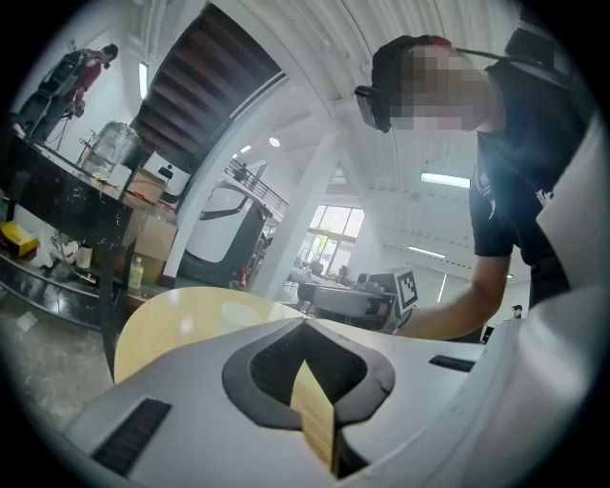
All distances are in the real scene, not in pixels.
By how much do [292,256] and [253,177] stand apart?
6.722 m

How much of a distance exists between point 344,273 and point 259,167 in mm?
6917

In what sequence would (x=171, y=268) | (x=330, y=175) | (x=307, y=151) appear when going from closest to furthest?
(x=171, y=268)
(x=330, y=175)
(x=307, y=151)

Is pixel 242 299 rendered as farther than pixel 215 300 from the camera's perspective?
Yes

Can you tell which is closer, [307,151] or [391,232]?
[391,232]

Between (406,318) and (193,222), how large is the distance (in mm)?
1244

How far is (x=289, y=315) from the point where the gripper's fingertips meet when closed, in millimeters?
450

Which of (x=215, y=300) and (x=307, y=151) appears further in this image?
(x=307, y=151)

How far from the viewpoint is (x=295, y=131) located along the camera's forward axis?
452.8 centimetres

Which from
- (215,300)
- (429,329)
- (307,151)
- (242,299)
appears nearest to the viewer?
(429,329)

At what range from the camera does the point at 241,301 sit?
430 mm

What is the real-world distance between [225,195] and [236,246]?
1.736 ft

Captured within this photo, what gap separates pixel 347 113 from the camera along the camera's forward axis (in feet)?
4.918

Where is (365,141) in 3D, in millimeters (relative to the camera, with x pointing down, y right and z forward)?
(-1562, 908, 1806)

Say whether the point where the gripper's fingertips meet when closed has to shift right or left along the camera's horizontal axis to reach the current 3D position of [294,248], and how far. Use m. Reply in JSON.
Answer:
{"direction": "left", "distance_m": 0.123}

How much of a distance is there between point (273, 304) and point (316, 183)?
4.412 ft

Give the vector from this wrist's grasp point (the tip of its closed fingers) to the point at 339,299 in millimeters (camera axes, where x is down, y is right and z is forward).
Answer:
(19, 37, 70)

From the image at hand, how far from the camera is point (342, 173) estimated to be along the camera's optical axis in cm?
578.1

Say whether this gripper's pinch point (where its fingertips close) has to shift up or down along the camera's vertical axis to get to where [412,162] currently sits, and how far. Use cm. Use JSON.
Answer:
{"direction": "up", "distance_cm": 131.5}

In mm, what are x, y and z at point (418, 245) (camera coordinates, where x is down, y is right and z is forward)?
(14, 3536, 3811)

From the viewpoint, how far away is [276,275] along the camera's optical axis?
1377mm

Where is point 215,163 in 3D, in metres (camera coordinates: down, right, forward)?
(-0.617, -0.674, 0.901)

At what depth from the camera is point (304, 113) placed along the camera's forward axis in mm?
3660

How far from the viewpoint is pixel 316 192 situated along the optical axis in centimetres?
153.1

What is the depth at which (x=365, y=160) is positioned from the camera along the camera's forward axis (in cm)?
217.3

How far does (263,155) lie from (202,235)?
269.47 inches

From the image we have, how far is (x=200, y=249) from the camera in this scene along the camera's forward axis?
118.0 cm
